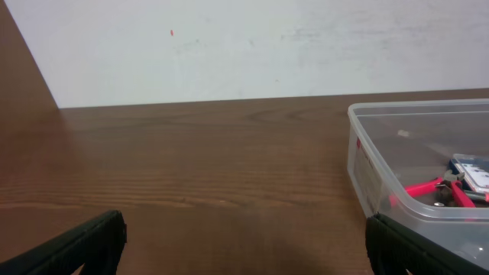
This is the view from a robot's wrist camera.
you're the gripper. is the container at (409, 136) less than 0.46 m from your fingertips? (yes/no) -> yes
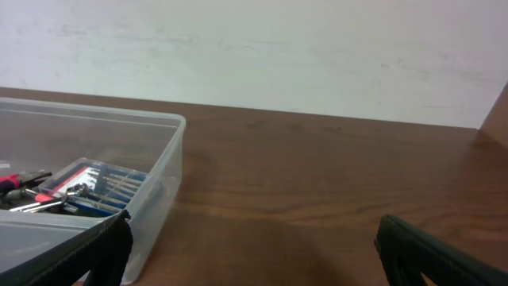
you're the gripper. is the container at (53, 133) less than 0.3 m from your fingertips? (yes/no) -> no
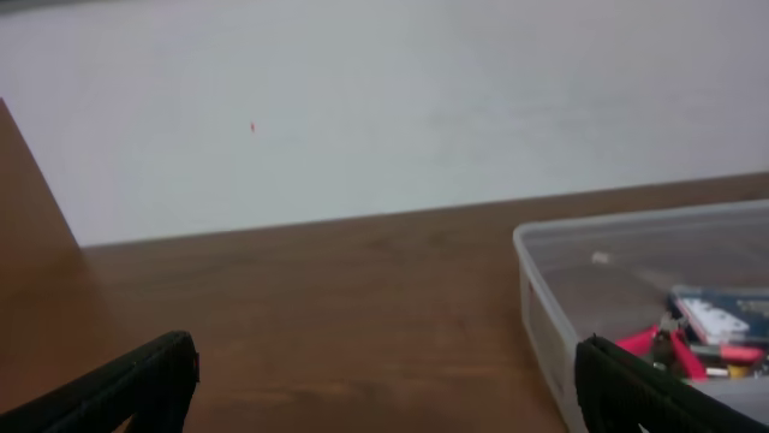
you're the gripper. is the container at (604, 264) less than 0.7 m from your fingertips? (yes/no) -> yes
